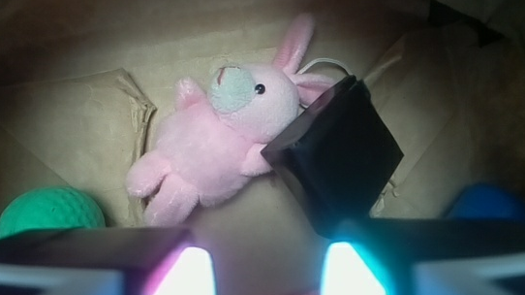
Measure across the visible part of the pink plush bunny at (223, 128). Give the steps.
Real span: about 9.6 cm
Opposite edges: (127, 181), (322, 75)
Span in the image = sqrt((322 - 127)^2 + (181 - 75)^2) = 222 px
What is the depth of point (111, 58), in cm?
15.3
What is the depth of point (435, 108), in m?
0.152
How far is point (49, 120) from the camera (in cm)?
15.0
